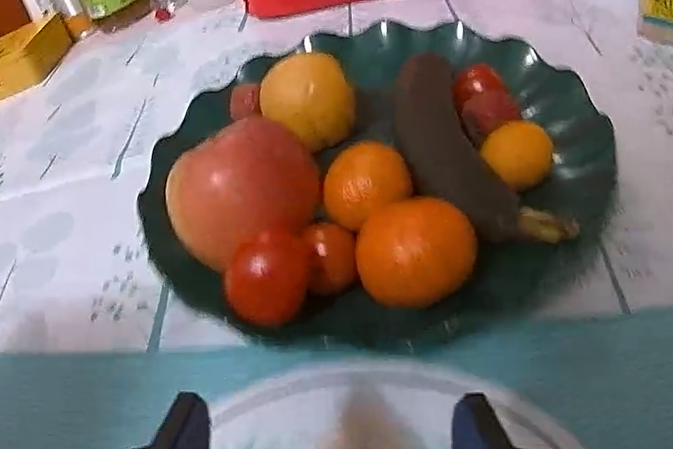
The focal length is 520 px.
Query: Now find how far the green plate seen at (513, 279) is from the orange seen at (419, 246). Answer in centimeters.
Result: 4.1 cm
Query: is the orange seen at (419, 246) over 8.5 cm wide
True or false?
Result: false
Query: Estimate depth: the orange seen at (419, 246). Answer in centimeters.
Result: 17.9 cm
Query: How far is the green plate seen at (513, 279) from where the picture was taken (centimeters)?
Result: 18.8 cm
